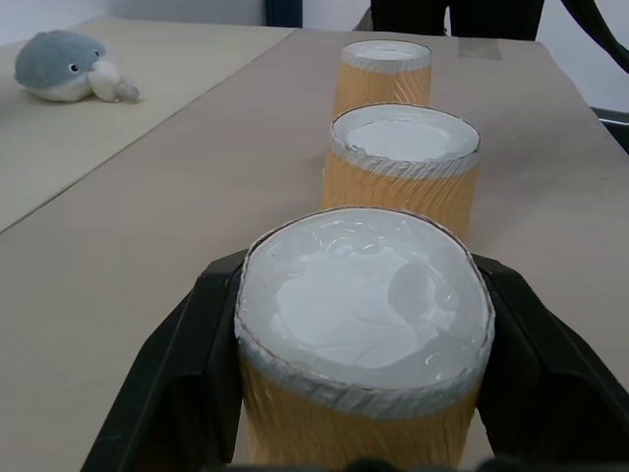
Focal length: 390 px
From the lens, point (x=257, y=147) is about 31.4 cm away.
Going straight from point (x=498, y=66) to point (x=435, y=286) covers 53.2 cm.
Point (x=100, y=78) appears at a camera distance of 38.6 cm.
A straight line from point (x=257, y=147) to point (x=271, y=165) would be 3.4 cm long.
